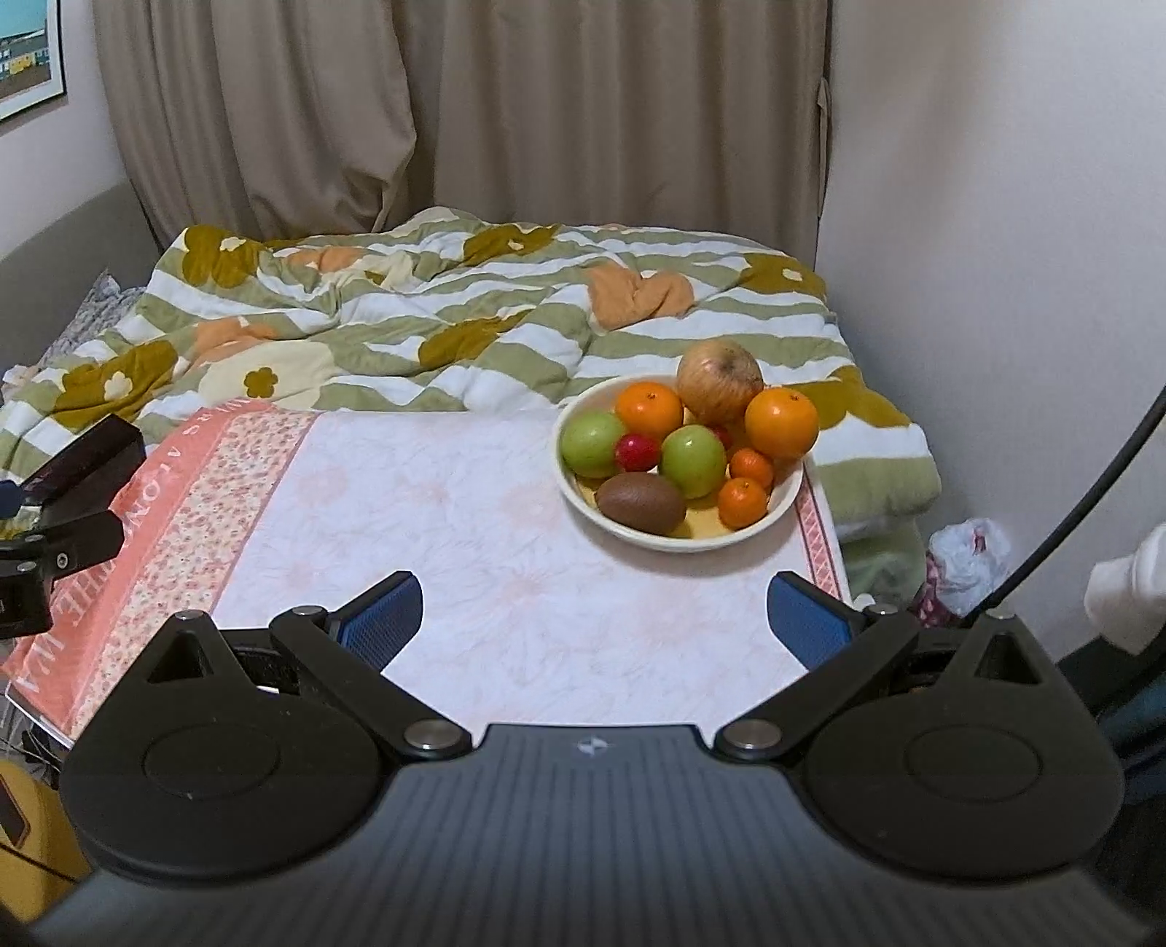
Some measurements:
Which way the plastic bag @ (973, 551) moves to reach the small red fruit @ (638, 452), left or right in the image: left.
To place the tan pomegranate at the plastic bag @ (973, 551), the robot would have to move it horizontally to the right in the image.
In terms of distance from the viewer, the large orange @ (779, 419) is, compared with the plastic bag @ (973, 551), closer.
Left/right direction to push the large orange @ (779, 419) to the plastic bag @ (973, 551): right.
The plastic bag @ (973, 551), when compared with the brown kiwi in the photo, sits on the right.
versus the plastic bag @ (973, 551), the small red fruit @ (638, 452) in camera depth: closer
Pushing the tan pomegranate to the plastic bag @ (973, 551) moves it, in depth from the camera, farther
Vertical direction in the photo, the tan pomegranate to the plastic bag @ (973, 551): down.
